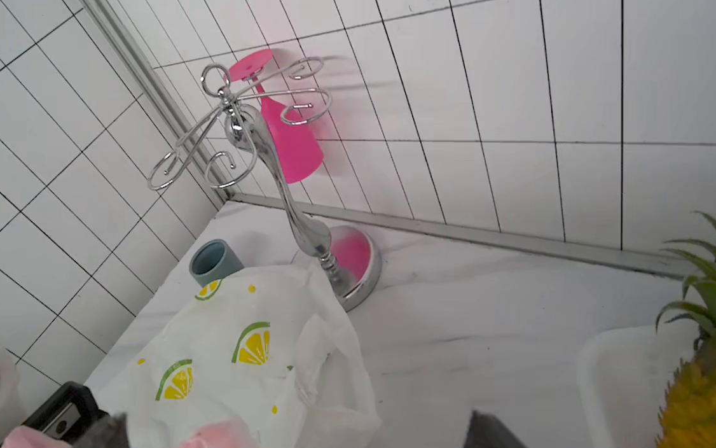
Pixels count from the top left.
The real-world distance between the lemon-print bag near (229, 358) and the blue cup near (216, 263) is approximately 17.5 cm.
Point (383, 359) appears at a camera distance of 55.7 cm.
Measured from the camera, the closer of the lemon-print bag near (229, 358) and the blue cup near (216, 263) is the lemon-print bag.
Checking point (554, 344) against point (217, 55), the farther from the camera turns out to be point (217, 55).
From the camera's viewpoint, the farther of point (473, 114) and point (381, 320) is point (381, 320).
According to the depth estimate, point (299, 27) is 53.6 cm from the camera.
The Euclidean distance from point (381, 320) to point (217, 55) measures 45.4 cm.
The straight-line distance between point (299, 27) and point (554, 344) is 45.9 cm.
